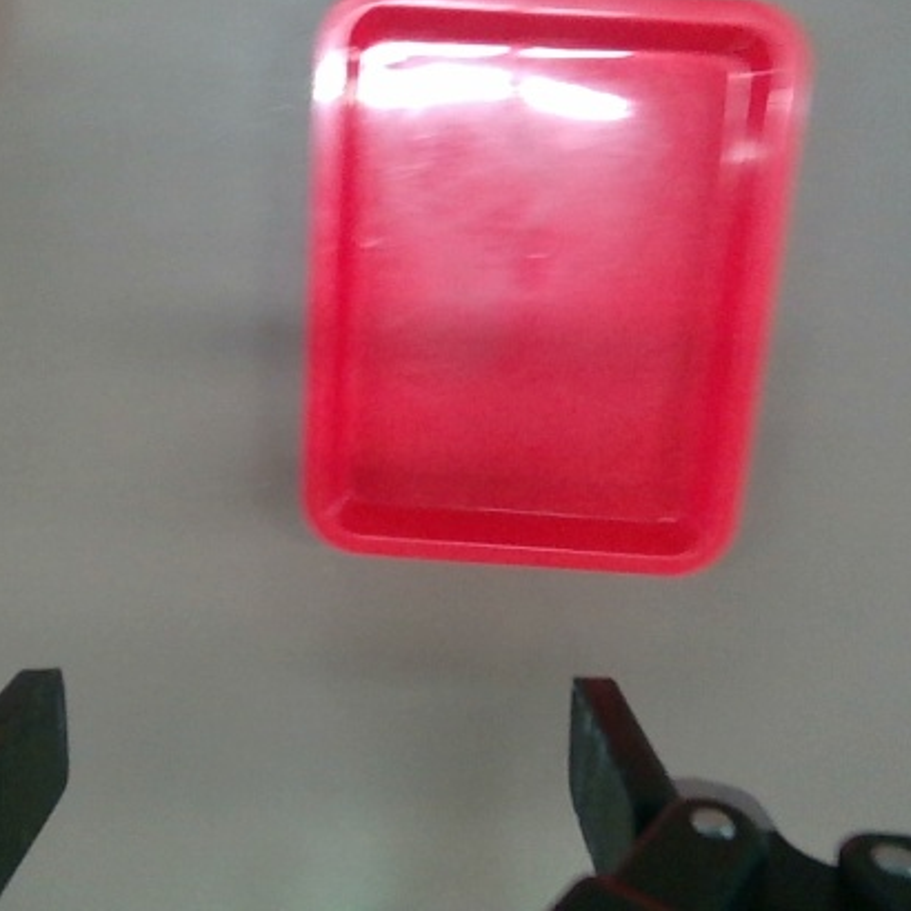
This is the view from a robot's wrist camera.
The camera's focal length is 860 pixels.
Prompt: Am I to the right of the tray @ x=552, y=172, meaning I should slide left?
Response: no

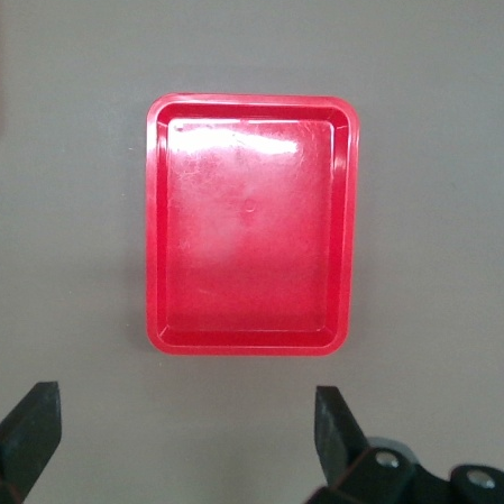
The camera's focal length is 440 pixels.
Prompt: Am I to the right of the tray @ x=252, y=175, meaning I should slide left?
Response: no

